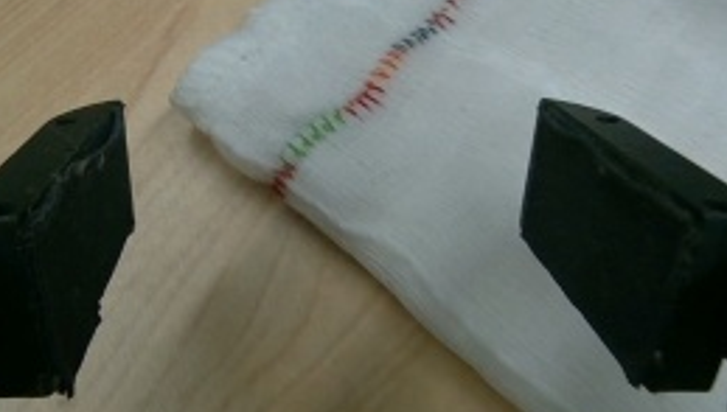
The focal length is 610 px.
checking depth order, the cloth at (x=562, y=1) or point (x=68, y=273) nearer the camera?
[A] the cloth at (x=562, y=1)
[B] point (x=68, y=273)
Answer: [B] point (x=68, y=273)
How far from the camera would you say point (x=579, y=270) is?
[A] 5.7 centimeters
[B] 9.1 centimeters
Answer: [B] 9.1 centimeters
Could you estimate how far point (x=481, y=133) is from the camera?
[A] 13.0 centimeters
[B] 19.1 centimeters
[C] 28.1 centimeters
Answer: [A] 13.0 centimeters
